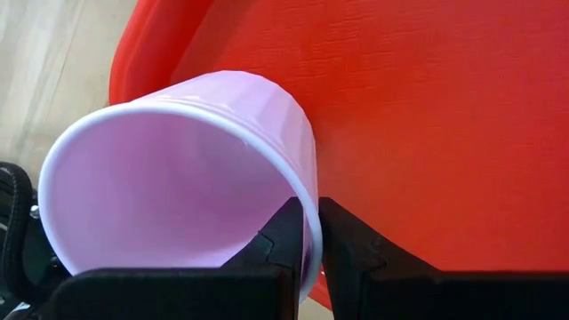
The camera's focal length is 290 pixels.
Operator: So which is further, the point at column 516, row 235 or the pale lilac cup located at column 178, row 178?
Robot: the point at column 516, row 235
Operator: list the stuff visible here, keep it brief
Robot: lilac cup, red plastic tray-like item, black gripper fingers, black cable-like part, light wood-look surface
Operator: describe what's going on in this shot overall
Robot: A black gripper has its fingers at the rim of a pale pink-lilac cup, which is tipped so its open mouth faces the camera. A red plastic tray-like surface fills the right side. A light wood-look surface shows at the upper left, with a black cable or strap-like part at the left edge.
Operator: How far is the point at column 444, row 119 from me, looking through this camera (millimetres)? Roughly is fine. Say it as you would aloud.
Robot: one hundred fifty-eight millimetres
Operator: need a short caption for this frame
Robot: Gripper holding a cup by its rim
Operator: Need to know the nearer one: the point at column 373, row 34 or the point at column 253, row 161.
Robot: the point at column 373, row 34
